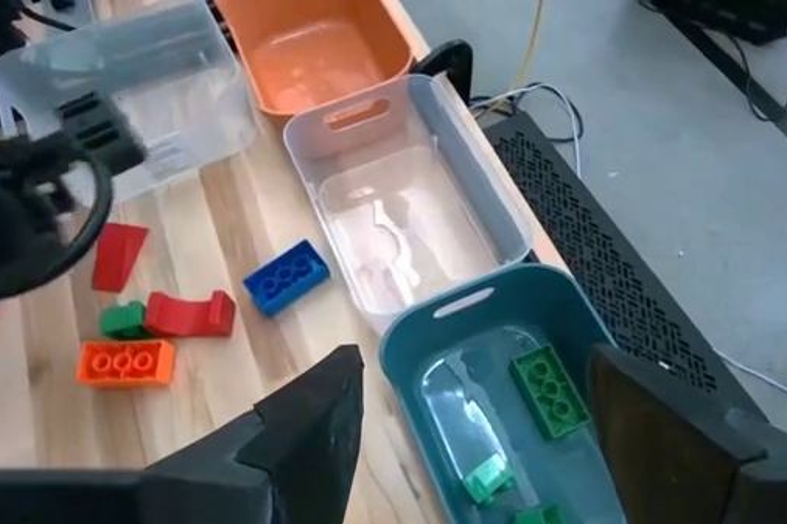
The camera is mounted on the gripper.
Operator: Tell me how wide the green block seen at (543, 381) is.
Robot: 3.7 cm.
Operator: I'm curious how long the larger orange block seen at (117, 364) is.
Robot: 7.3 cm.
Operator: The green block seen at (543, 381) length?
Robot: 6.4 cm.
